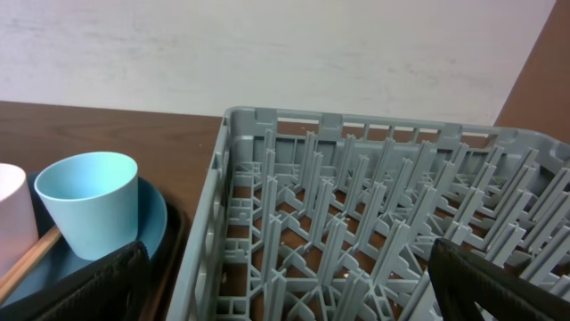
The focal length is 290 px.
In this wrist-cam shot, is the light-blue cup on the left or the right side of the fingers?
Left

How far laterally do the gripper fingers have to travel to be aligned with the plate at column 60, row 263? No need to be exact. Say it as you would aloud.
Left by twenty-one centimetres

